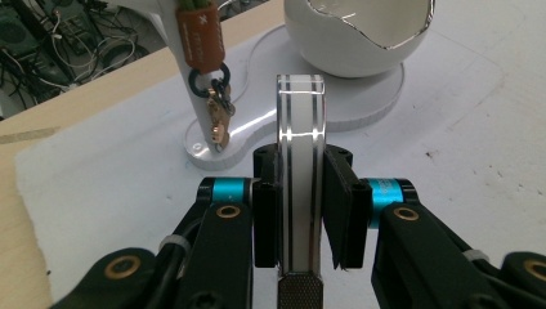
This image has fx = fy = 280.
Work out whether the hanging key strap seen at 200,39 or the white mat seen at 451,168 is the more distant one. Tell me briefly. the white mat
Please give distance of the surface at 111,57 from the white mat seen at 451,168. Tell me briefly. Looks like 1534 millimeters.
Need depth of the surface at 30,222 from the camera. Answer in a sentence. It's roughly 240 millimeters from the lens.
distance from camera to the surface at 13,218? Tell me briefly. Roughly 243 millimeters from the viewpoint.
